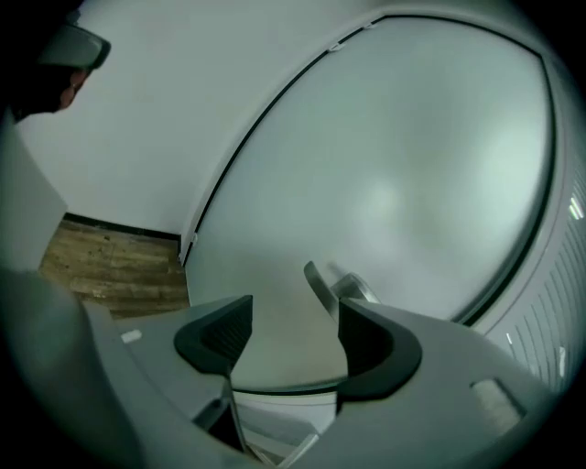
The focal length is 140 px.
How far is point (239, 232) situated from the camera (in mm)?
479

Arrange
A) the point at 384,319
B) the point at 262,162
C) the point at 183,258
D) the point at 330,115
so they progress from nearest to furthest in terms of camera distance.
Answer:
the point at 384,319
the point at 330,115
the point at 262,162
the point at 183,258

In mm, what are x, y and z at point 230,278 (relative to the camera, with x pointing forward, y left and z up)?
(476, 241, -171)

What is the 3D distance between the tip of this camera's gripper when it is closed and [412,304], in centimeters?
18.6

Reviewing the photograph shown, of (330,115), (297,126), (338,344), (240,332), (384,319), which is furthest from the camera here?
(297,126)

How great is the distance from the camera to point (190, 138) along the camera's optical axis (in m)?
0.528

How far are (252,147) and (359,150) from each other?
0.491 meters

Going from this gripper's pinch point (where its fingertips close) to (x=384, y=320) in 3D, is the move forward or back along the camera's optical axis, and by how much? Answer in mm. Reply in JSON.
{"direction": "back", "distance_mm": 58}

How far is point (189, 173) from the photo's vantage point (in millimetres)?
648

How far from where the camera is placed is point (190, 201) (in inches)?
29.74

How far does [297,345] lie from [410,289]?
252 millimetres

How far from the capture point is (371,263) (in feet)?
0.658

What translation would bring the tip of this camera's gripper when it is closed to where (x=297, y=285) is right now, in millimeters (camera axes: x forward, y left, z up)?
(177, -12, -60)

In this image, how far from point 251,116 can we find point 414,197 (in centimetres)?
77.4

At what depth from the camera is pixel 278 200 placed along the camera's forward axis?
36.6cm

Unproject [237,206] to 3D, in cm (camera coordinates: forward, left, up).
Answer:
(52.2, 22.7, 10.3)

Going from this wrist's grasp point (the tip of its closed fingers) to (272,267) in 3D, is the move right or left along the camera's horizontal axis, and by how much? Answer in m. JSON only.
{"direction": "left", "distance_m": 0.050}

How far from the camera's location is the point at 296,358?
0.248 meters

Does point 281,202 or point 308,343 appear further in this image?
point 281,202

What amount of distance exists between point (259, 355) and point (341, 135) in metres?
0.626

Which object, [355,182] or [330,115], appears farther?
[330,115]

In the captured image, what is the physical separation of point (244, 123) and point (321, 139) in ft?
1.761

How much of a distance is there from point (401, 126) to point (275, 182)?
1.106 feet

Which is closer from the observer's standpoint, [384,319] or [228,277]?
[384,319]

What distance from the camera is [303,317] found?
0.259 metres

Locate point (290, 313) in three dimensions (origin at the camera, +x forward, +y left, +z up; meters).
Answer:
(0.281, 0.009, -0.181)

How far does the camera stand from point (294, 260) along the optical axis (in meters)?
0.300
